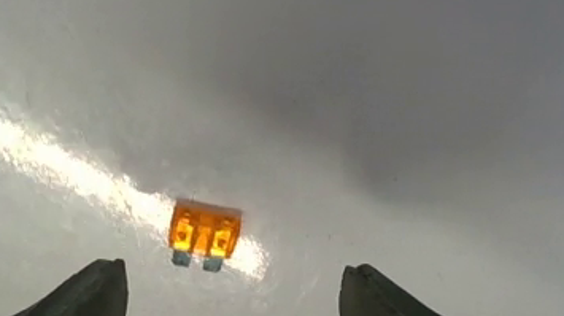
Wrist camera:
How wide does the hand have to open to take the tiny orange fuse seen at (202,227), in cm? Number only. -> 1.8
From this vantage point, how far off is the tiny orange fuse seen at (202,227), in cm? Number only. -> 16.9
